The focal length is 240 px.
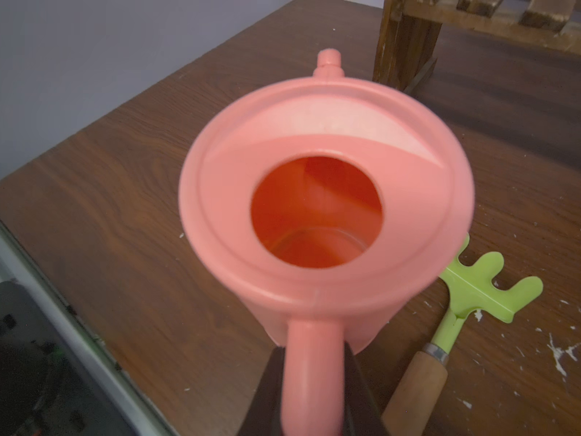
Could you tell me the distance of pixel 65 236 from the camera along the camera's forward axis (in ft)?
0.90

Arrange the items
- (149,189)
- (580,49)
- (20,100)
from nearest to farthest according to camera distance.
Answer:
(580,49), (149,189), (20,100)

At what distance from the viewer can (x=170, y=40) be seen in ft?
1.43

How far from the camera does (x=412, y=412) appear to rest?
6.01 inches

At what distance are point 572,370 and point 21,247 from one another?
51.3 centimetres

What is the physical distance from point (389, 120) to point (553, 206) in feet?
0.92

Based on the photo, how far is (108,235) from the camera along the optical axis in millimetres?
269

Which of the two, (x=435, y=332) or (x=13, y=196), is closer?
(x=435, y=332)

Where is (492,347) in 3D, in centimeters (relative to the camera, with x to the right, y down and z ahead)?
(15.7, 9.4, 18.2)

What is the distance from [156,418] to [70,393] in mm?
72

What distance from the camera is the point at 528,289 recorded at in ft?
0.57

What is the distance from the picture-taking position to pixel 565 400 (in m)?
0.16

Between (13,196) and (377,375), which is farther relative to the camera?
(13,196)

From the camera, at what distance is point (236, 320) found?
0.21 m

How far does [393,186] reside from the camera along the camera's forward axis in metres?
0.07

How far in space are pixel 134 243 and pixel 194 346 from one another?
124 millimetres

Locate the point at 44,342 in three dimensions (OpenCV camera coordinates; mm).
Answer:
(-207, 98, 214)
